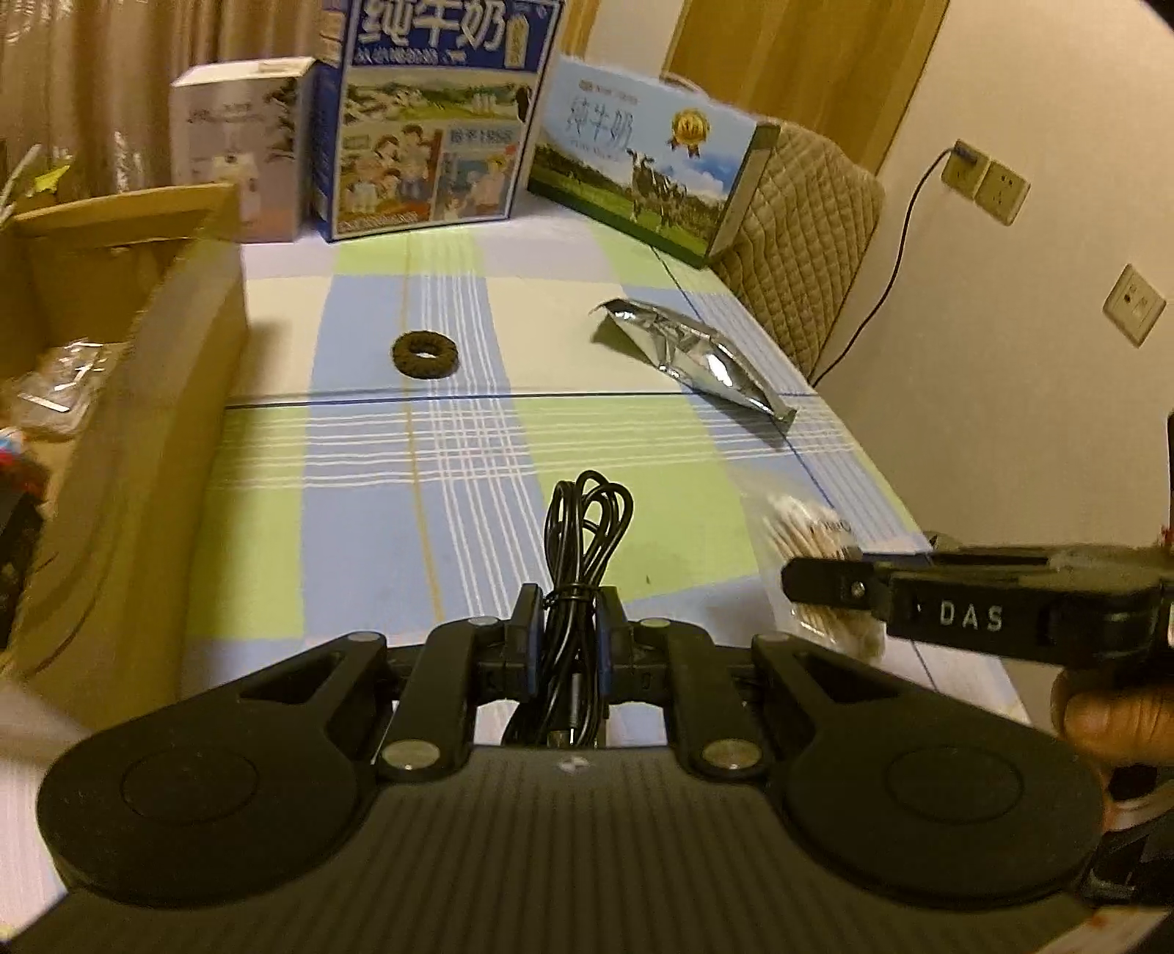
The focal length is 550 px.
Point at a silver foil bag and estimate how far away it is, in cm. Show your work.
Position in the image: (682, 346)
Endpoints: (602, 304), (784, 402)
Size in pixels = sqrt((784 - 602)**2 + (402 - 304)**2) = 207 px
Real size ~ 16.9 cm
Depth = focal length * real size / size in pixels = 550 * 16.9 / 207 = 44.9 cm
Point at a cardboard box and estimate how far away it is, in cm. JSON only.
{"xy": [666, 164], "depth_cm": 57.6}
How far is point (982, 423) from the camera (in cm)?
73.4
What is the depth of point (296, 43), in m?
0.96
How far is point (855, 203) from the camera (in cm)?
82.3
